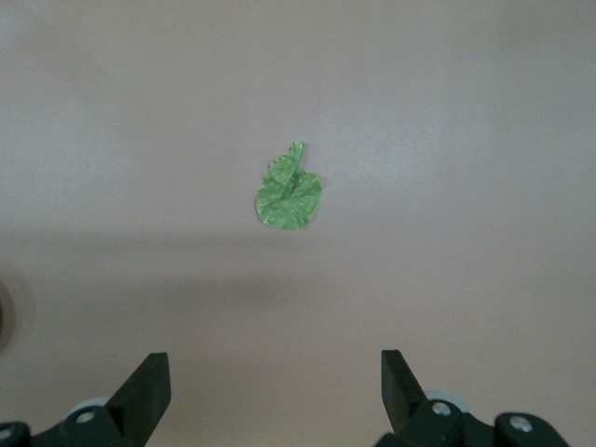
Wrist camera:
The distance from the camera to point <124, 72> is 596 mm.
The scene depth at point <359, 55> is 583 mm.
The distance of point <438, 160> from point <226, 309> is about 439 mm.
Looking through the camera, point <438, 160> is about 595 mm away.
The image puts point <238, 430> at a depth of 651 mm.
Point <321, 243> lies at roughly 614 mm from the camera.
